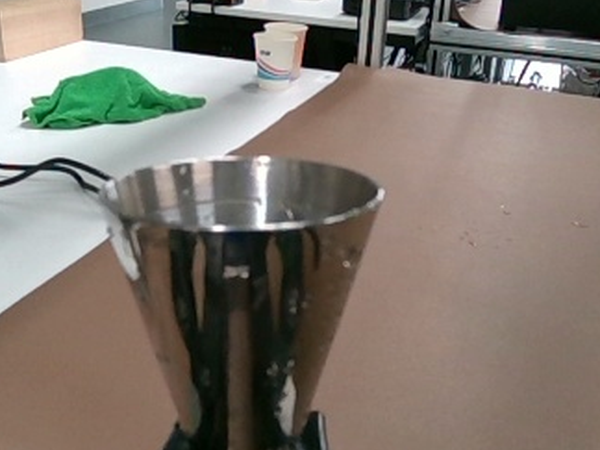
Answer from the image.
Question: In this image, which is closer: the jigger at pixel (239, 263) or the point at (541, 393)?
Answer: The jigger at pixel (239, 263).

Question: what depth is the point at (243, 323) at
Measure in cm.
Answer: ~10.7 centimetres.

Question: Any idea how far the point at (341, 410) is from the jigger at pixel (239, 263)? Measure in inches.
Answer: ~14.1 inches.

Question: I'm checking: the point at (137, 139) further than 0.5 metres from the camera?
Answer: Yep.

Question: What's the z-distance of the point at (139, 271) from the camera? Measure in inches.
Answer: ~4.3 inches.

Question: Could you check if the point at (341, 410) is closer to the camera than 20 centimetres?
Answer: Nope.

